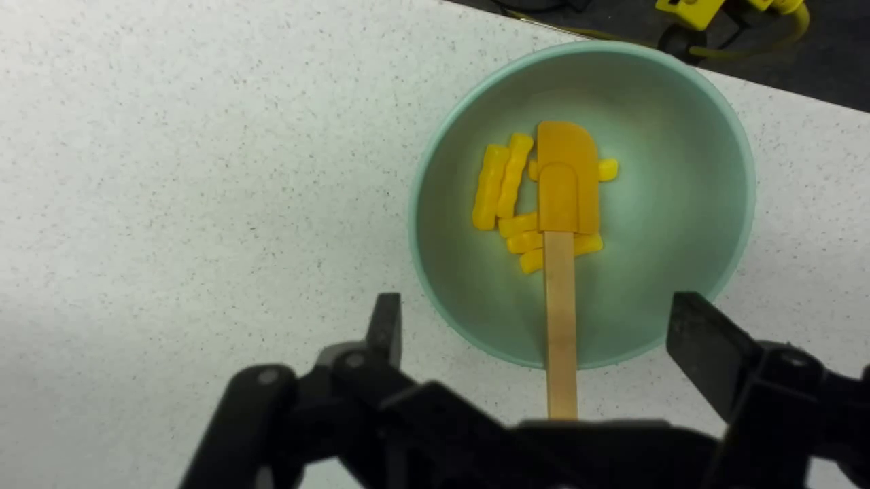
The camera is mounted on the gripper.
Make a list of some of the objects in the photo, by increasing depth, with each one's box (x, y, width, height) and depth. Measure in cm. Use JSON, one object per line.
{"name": "light green bowl", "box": [410, 41, 345, 327], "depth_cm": 29.4}
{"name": "orange spatula", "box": [537, 121, 62, 298], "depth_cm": 30.1}
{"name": "yellow plastic device", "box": [496, 133, 38, 86], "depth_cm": 30.4}
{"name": "yellow plastic device", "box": [472, 145, 38, 85], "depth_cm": 30.4}
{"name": "yellow crinkle-cut fry", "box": [598, 158, 21, 24], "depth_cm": 31.1}
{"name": "yellow plastic device", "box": [519, 234, 85, 40], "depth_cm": 32.6}

